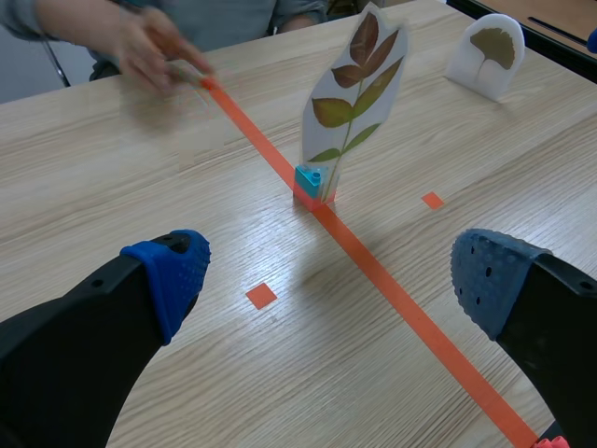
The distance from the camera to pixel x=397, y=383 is 28.7 cm.
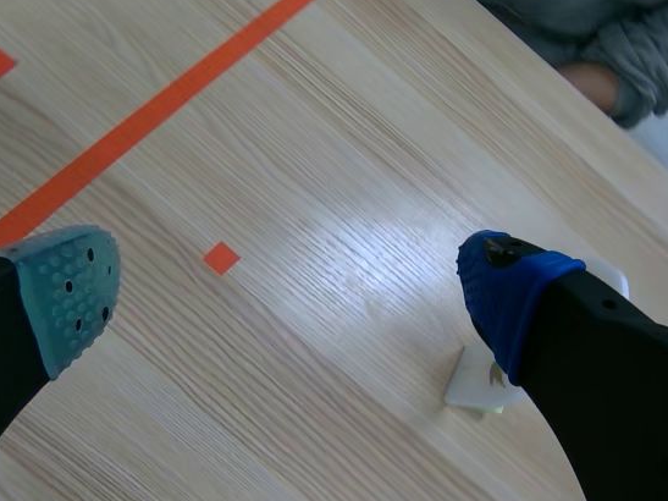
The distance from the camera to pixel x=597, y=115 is 51.7 cm.
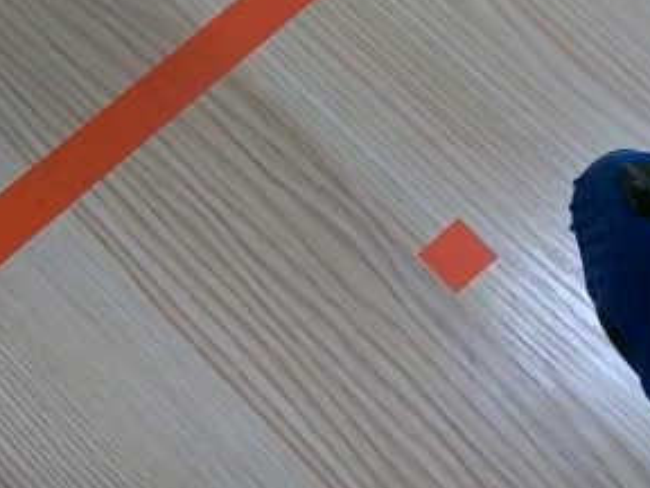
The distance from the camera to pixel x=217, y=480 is 28.8 cm.
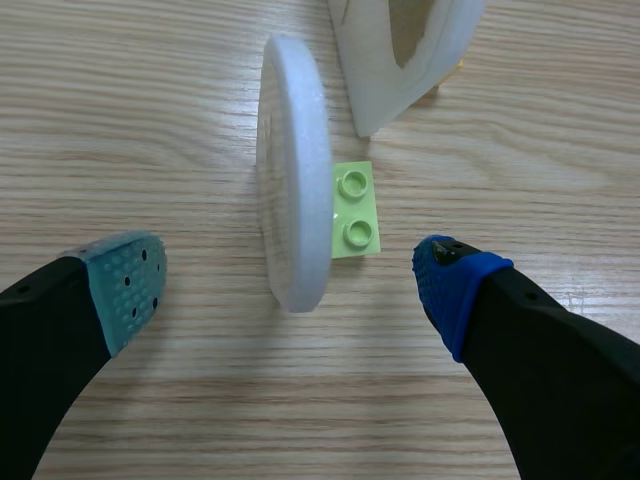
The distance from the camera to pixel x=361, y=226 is 14.7 cm.
